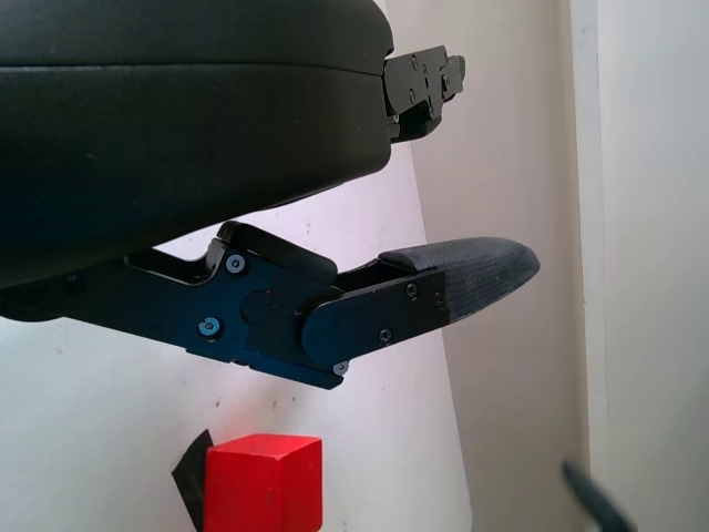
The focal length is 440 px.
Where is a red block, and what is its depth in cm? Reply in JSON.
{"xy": [264, 477], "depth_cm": 16.1}
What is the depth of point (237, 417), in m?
0.190
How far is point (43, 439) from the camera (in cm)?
12.5
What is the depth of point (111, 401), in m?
0.143
